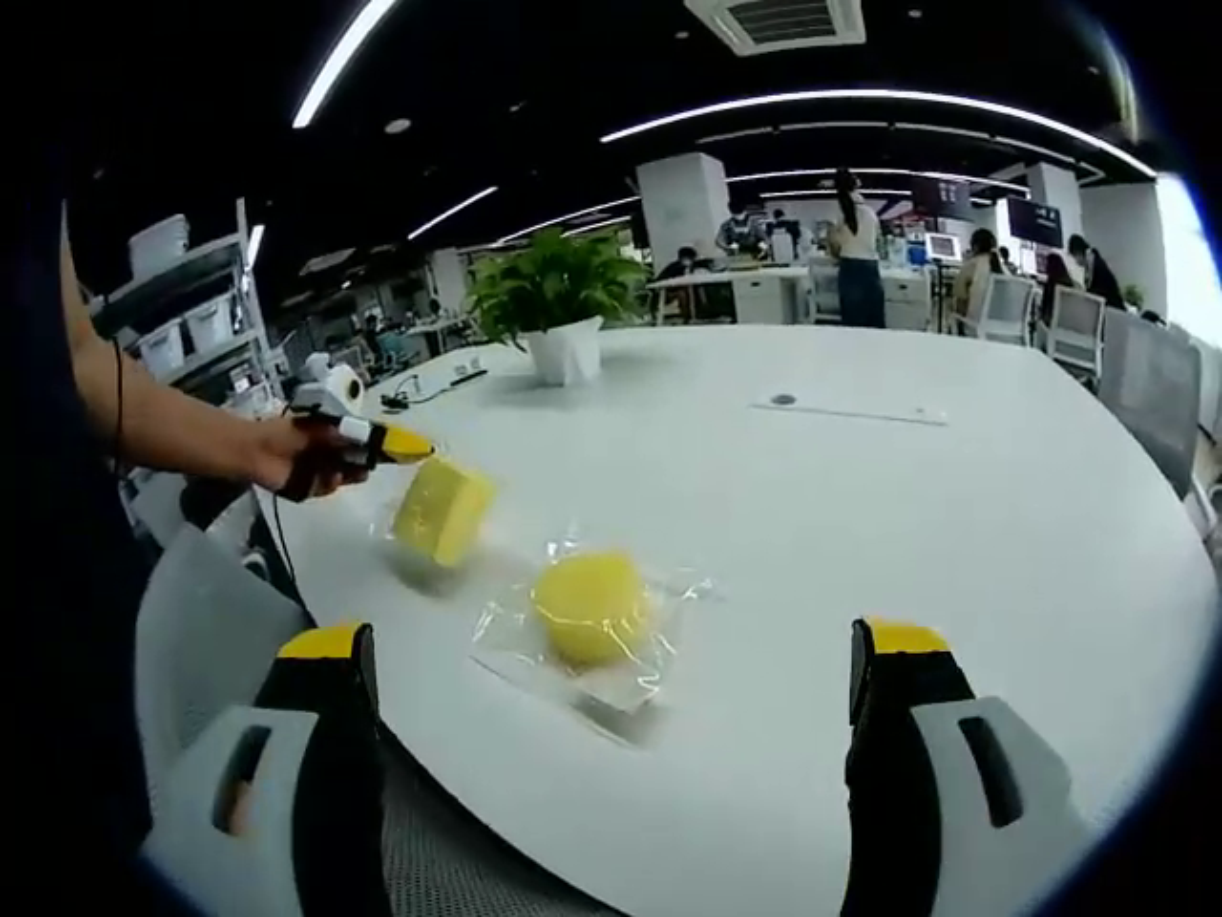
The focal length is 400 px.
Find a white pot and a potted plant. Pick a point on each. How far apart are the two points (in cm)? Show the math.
White pot: at (566, 352), depth ≈ 78.1 cm
Potted plant: at (548, 295), depth ≈ 67.1 cm
Offset in the image plane ≈ 8.3 cm
Depth offset = 78.1 - 67.1 = 11.0 cm
Total distance = √(offset in the image plane² + depth offset²) = √(8.3² + 11.0²) = 13.8 cm
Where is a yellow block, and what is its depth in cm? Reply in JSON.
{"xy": [440, 516], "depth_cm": 33.5}
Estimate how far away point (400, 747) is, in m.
0.185
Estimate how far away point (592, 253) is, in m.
0.713
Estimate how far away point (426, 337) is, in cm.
574.9
